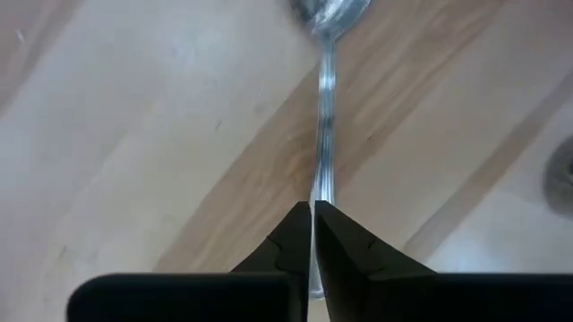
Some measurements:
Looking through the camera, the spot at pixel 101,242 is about 13.6 cm away.
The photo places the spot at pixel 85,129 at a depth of 12.6 cm.
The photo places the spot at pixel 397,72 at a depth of 12.9 cm.
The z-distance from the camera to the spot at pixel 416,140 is 13.5 cm.
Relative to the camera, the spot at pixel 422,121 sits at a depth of 13.3 cm.
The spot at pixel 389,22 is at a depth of 12.4 cm.
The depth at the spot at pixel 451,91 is 13.1 cm.
